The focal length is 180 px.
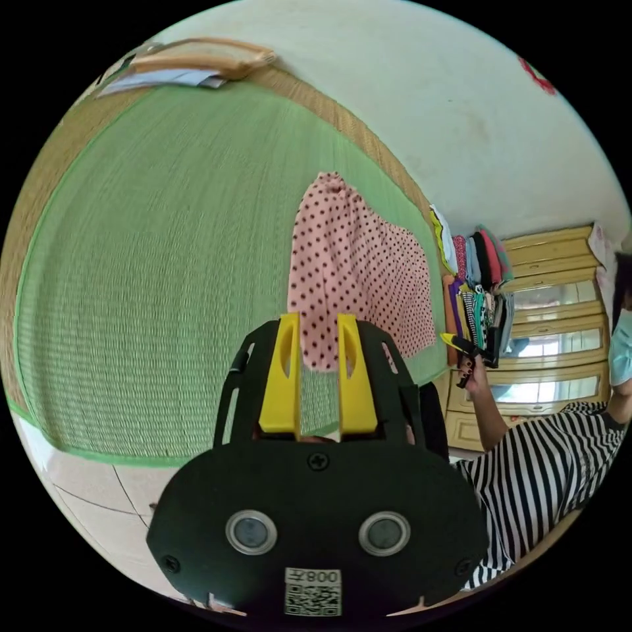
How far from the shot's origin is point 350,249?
0.28 metres

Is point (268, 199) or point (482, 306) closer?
point (268, 199)

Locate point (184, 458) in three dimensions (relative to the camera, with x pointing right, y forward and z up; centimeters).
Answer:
(-13.8, 12.7, -13.9)

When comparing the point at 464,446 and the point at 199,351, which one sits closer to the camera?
the point at 199,351

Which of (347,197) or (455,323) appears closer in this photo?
(347,197)

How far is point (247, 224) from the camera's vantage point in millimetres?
197

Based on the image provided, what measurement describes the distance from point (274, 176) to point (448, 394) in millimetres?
1759

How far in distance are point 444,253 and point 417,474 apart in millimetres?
1075

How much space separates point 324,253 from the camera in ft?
0.81

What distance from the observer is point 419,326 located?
0.45 m

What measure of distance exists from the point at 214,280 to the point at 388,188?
0.58 m

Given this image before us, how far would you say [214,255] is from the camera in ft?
0.57

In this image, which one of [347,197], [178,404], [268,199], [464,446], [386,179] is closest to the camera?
[178,404]

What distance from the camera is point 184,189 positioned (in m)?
0.15

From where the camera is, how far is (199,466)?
0.04m

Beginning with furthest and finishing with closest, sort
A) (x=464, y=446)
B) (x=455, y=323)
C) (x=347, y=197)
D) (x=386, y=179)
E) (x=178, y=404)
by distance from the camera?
1. (x=464, y=446)
2. (x=455, y=323)
3. (x=386, y=179)
4. (x=347, y=197)
5. (x=178, y=404)

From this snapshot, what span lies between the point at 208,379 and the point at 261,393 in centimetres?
12.4

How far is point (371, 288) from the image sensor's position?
1.062ft

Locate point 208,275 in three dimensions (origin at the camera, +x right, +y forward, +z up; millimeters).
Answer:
(-114, 169, 48)

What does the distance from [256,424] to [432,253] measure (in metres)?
0.90

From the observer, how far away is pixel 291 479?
0.04 meters

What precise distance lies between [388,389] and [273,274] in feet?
0.62

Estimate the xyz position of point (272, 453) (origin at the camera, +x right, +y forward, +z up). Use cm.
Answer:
(-1.4, 4.9, -4.1)
